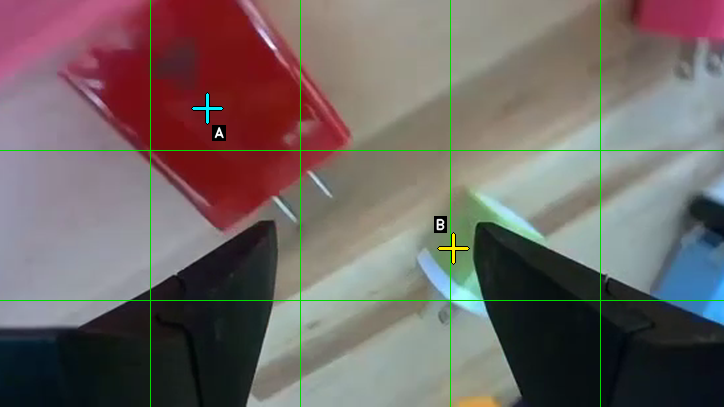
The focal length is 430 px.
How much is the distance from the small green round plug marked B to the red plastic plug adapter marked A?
~0.099 metres
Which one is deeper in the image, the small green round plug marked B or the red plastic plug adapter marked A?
The small green round plug
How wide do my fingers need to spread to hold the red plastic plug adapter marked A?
~0.054 metres
